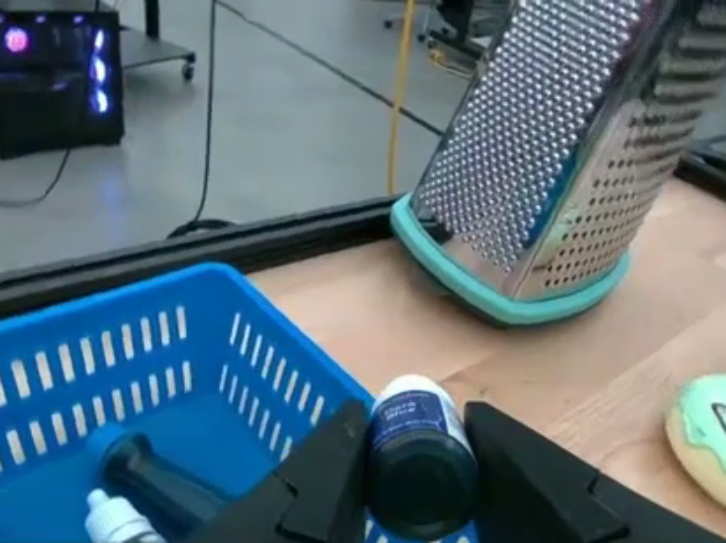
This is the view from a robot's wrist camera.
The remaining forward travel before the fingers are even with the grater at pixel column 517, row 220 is 185 mm.
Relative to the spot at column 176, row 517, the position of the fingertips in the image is higher.
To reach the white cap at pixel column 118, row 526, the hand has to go left.
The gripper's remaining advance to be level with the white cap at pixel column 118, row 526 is 43 mm.
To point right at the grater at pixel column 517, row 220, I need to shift 67 mm to the right and 7 mm up.
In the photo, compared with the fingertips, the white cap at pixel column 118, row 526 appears lower.
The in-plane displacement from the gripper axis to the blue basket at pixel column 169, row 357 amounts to 83 mm to the left and 31 mm down.
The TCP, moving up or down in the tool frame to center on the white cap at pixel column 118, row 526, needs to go 61 mm down.
